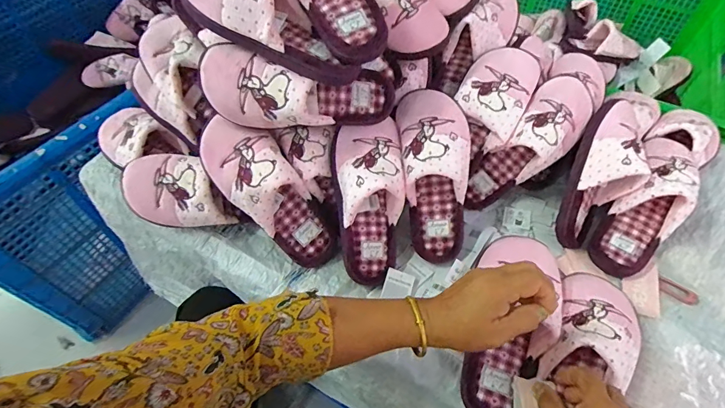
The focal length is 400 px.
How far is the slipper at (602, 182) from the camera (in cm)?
59.7
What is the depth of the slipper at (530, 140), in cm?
61.4
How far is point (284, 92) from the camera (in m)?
0.466
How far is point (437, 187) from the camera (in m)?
0.527
